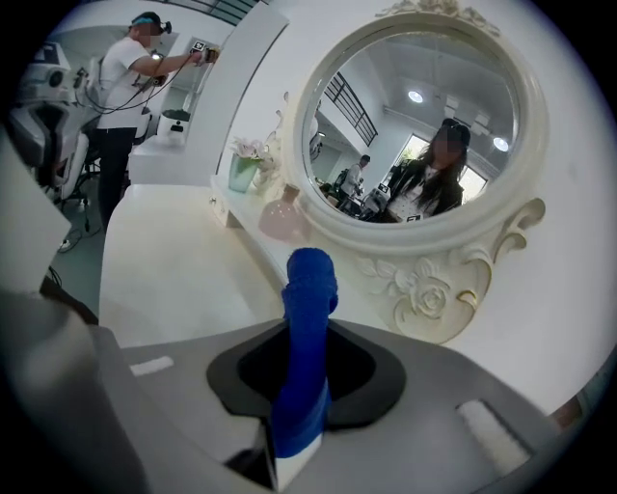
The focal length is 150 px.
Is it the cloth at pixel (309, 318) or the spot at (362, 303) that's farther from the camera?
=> spot at (362, 303)
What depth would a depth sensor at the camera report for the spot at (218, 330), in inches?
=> 7.5
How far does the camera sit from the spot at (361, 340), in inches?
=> 2.7
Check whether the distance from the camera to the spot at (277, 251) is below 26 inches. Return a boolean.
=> True
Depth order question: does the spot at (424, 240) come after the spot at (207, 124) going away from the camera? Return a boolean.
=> False
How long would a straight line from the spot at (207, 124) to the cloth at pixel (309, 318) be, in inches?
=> 45.3
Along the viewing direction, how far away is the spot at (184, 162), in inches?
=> 27.1
